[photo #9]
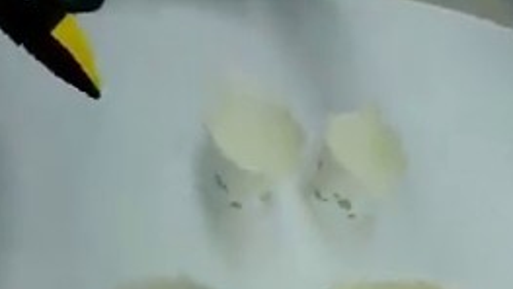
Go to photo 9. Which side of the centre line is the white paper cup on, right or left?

Right.

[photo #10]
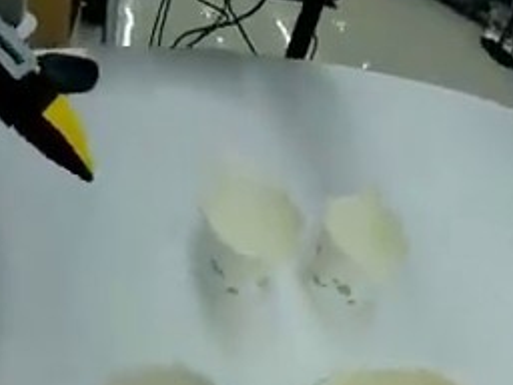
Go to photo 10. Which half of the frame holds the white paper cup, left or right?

Right.

